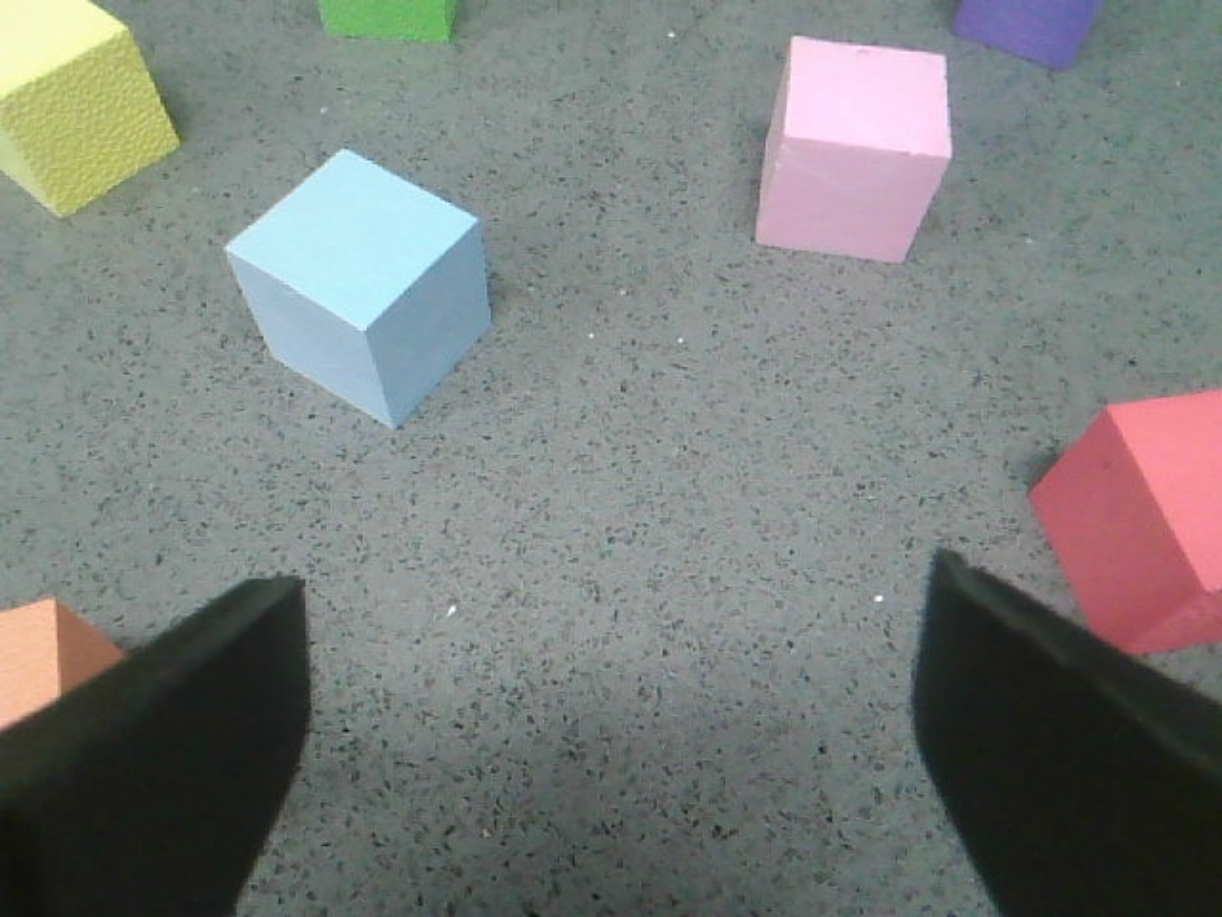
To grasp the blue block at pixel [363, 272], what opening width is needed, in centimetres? Approx. 8.1cm
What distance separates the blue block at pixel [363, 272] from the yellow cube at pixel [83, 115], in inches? Approx. 6.3in
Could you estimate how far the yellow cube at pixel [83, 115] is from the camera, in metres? Approx. 0.371m
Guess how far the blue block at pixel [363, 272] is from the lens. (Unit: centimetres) Approx. 30.4cm
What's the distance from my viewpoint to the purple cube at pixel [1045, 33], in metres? Approx. 0.457m
